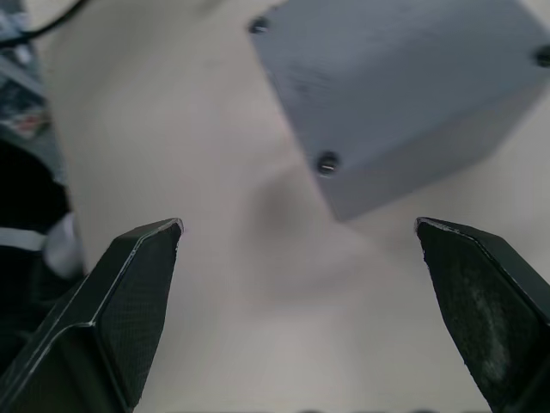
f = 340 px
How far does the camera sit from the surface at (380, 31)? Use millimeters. About 112 mm.
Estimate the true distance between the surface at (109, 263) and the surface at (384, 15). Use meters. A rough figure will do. Approximately 0.11 m.
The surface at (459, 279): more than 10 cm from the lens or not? nope
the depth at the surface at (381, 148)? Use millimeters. Approximately 101 mm.
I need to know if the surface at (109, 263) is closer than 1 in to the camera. nope
